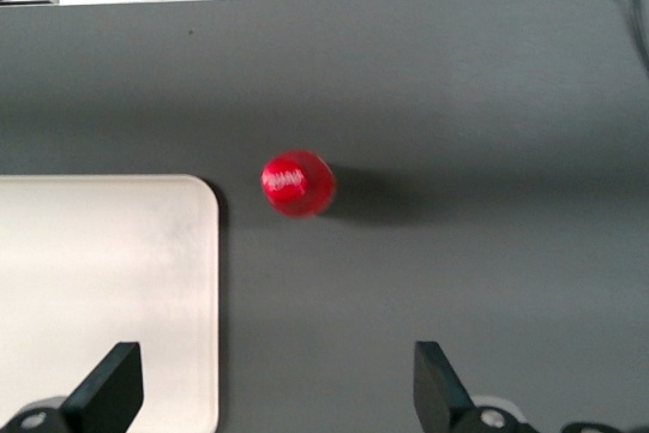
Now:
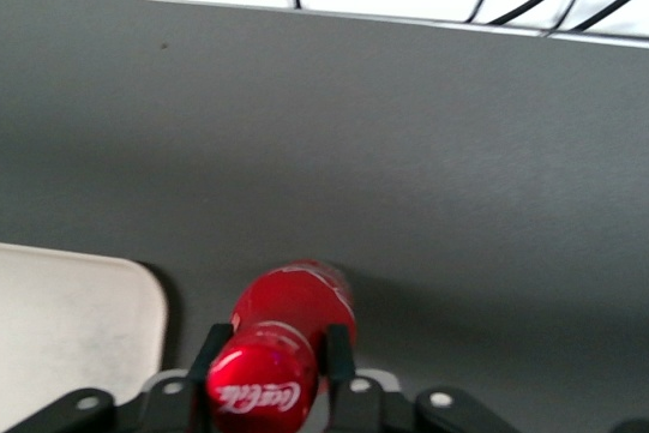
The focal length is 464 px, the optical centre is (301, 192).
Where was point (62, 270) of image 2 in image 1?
[146, 190]
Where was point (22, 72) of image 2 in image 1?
[96, 62]
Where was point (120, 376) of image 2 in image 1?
[193, 250]
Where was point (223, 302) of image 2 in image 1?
[255, 198]
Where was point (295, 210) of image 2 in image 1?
[293, 131]
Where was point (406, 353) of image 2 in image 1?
[374, 212]
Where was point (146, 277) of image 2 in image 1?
[202, 185]
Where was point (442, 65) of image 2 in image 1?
[379, 21]
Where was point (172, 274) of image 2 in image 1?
[218, 183]
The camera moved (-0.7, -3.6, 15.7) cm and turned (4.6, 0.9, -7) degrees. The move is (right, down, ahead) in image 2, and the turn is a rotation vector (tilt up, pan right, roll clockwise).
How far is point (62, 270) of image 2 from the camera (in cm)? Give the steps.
Same point in image 1: (146, 190)
Lens distortion: small
Without the rotation = (146, 190) rotated by (-4.6, -0.9, 7) degrees = (137, 208)
Shift in x = 137 - 62 = 75 px
Pixels from centre = 137 - 301 = -164 px
Depth = (focal length × move right - pixels from centre × move ahead) / shift = (464 × (-0.7) - (-164) × 15.7) / 75 = (-324.8 - (-2574.8)) / 75 = 2250 / 75 = 30.0 cm
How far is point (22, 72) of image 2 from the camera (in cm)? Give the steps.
Same point in image 1: (96, 62)
Lens distortion: small
Without the rotation = (96, 62) rotated by (-4.6, -0.9, 7) degrees = (107, 77)
Shift in x = 107 - 22 = 85 px
Pixels from centre = 107 - 301 = -194 px
Depth = (focal length × move right - pixels from centre × move ahead) / shift = (464 × (-0.7) - (-194) × 15.7) / 85 = (-324.8 - (-3045.8)) / 85 = 2721 / 85 = 32.0 cm
